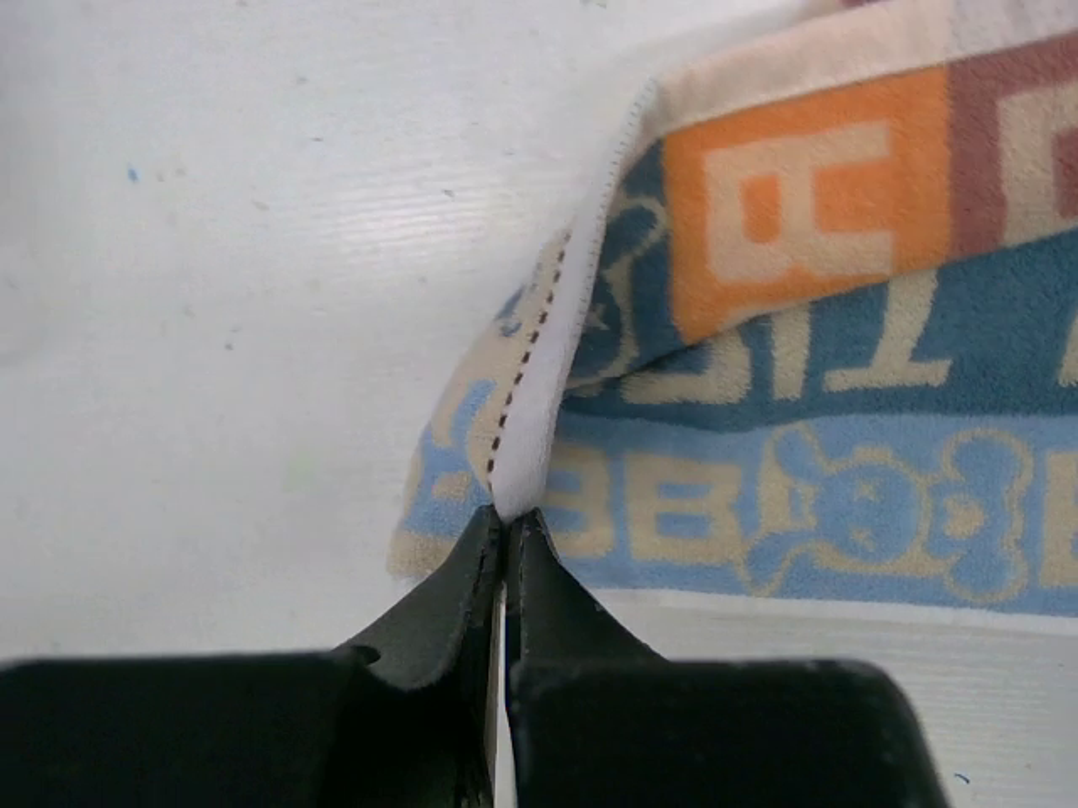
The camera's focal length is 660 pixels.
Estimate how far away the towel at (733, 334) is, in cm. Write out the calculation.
Actual size ≈ 15.5 cm
Opposite edges: (733, 51), (733, 595)
Apparent size = 595 - 51 = 544 px
Distance from the camera = focal length * actual size / apparent size = 660 * 15.5 / 544 = 18.8 cm
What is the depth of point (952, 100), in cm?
14.3
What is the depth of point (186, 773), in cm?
3.0
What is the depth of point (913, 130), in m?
0.15
